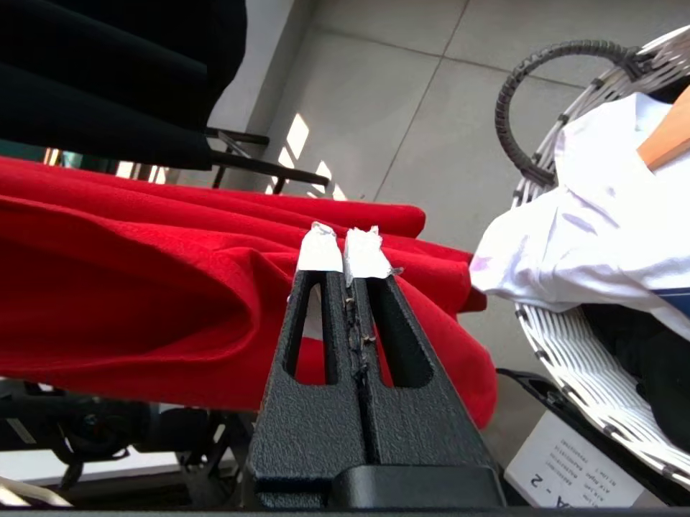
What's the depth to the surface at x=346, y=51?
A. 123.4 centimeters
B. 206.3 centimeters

A.

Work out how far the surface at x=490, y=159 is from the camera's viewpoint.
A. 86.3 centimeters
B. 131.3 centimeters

A.

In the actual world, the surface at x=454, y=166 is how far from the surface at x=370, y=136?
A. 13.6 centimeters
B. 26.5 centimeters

B.

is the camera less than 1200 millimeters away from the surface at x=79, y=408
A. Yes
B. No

A.

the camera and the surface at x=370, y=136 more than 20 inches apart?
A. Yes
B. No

A.

